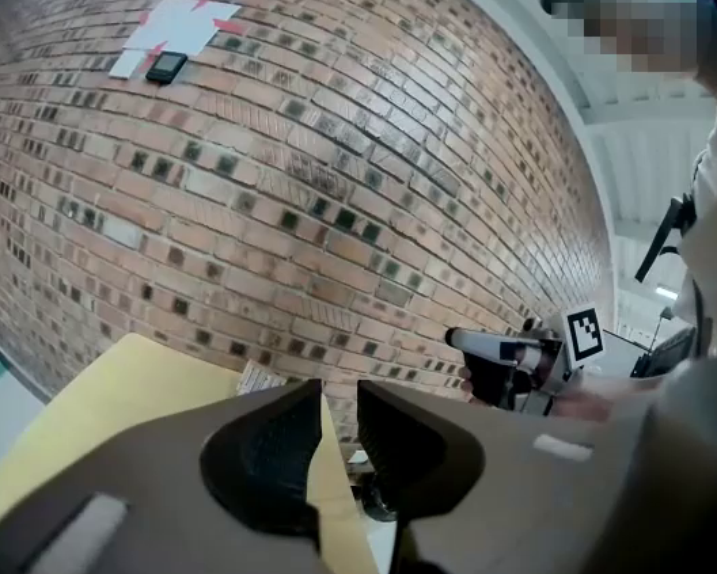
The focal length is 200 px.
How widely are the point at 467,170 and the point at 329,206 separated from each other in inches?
17.99

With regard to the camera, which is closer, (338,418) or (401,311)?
(401,311)

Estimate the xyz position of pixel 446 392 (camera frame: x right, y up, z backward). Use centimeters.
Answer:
(39.5, -46.7, -82.7)

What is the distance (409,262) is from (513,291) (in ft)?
1.906

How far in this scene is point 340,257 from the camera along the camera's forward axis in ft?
1.656

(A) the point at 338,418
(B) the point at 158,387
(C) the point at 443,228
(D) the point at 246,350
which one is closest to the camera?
(B) the point at 158,387

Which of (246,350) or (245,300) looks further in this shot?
(246,350)

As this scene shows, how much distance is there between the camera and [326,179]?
0.441 meters

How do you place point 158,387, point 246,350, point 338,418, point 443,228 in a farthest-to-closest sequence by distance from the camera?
point 338,418 → point 443,228 → point 246,350 → point 158,387

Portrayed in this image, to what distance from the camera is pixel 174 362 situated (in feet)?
1.263

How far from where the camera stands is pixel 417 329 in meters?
0.654

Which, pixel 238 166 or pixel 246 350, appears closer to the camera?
pixel 238 166

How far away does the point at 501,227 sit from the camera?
665mm

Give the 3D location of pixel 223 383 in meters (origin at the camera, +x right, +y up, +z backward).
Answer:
(-0.343, -0.253, -0.432)

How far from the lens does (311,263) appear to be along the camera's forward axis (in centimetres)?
48.6

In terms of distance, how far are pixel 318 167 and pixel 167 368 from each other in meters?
0.613

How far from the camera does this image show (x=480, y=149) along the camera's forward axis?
0.552 meters

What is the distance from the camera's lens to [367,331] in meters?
0.594

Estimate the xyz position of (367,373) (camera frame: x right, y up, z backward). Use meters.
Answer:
(0.032, -0.284, -0.642)

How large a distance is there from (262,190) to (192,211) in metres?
0.172

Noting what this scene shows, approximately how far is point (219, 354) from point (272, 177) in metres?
0.479

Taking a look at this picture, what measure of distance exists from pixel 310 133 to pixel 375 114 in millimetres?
178

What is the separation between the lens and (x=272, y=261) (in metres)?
0.453
